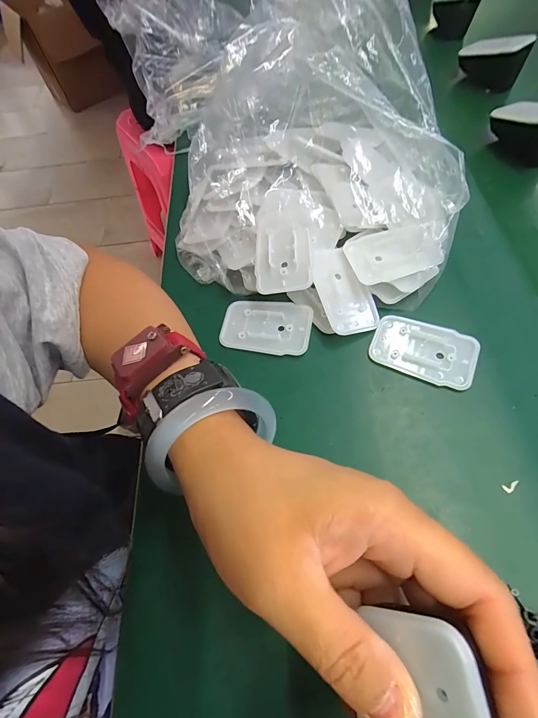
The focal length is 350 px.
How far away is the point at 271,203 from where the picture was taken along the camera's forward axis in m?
0.278

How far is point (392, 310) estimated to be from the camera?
0.268m

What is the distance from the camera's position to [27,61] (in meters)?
1.980

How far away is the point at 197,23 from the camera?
482 millimetres

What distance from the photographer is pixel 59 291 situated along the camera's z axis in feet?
0.721

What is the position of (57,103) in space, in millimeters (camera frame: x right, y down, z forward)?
(-1238, -1498, 2059)

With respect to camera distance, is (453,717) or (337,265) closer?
(453,717)

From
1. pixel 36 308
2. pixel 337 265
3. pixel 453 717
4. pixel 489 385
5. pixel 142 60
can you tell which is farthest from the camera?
pixel 142 60

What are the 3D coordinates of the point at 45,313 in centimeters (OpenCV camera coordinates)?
(-13.3, -2.7, 20.9)

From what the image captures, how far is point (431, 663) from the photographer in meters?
0.104

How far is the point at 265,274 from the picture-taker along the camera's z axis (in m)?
0.267

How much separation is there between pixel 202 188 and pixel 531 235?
28.6cm

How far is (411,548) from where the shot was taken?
0.364ft

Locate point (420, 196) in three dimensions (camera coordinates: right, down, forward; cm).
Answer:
(10.7, -11.4, 24.8)

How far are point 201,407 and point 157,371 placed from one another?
0.042 metres

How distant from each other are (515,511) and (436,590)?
0.408ft

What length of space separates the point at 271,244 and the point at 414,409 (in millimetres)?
159

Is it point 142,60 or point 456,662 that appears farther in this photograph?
point 142,60

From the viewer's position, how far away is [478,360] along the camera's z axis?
240 millimetres

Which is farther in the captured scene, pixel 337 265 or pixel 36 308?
pixel 337 265

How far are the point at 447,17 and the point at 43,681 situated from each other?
0.752 m

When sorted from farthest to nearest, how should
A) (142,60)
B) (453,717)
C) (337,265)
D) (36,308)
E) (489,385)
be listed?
(142,60) → (337,265) → (489,385) → (36,308) → (453,717)

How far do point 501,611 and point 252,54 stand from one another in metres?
0.424
